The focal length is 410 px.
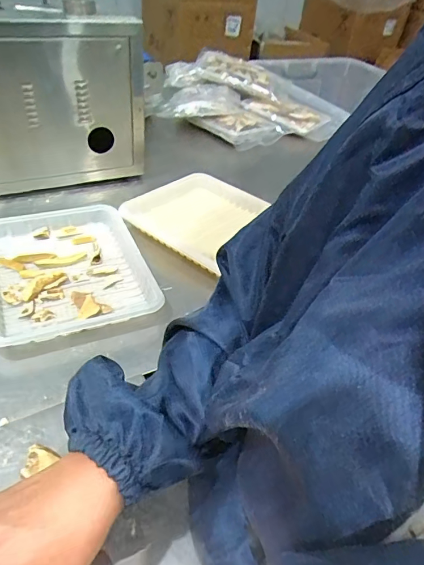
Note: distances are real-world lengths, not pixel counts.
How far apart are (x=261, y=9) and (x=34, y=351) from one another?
8.359ft

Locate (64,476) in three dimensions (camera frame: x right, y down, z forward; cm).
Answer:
(-9.5, 12.5, 26.5)

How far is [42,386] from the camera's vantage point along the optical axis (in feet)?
1.447

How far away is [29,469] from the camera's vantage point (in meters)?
0.356

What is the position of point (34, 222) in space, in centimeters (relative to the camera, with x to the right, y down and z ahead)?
(-26.9, -9.0, 63.0)

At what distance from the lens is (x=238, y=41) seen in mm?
2270

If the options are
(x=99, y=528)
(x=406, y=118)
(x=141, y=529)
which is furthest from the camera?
(x=141, y=529)

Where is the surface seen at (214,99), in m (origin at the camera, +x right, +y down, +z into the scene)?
(0.006, -0.451, 1.030)

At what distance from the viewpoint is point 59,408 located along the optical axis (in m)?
0.418

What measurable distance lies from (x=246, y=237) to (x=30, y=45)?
1.576 feet

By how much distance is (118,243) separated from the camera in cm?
63.1

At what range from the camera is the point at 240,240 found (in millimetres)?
375

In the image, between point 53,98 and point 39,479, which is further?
point 53,98

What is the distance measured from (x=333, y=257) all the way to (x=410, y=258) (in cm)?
5.0

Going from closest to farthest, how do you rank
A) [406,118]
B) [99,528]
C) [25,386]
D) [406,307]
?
[406,307], [406,118], [99,528], [25,386]

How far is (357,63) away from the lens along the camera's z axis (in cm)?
177.5

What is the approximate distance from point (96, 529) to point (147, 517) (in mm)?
96

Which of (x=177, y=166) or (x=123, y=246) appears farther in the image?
(x=177, y=166)

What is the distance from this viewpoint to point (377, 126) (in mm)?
207

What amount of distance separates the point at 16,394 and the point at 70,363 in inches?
2.47

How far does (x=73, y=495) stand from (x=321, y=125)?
1042 millimetres

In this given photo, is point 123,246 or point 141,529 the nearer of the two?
point 141,529

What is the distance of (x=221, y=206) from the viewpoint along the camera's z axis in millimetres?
743
